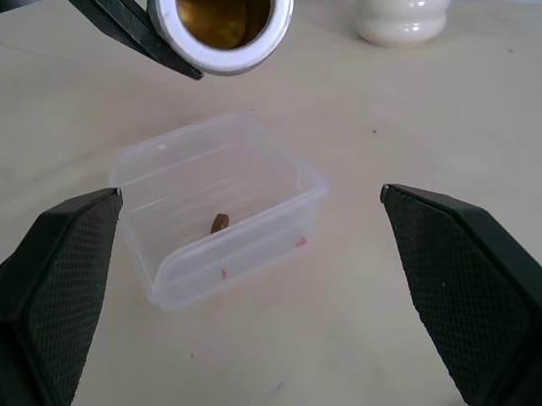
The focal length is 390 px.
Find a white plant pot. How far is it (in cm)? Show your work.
Pixel: (403, 0)
Edges: (356, 1), (450, 1)
Size in the image = 450 - 356 = 94 px
Physical size ~ 9.7 cm
Depth = focal length * physical size / size in the image = 390 * 9.7 / 94 = 40.2 cm
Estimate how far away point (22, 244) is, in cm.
6.7
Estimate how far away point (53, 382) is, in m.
0.06
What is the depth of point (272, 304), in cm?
19.4
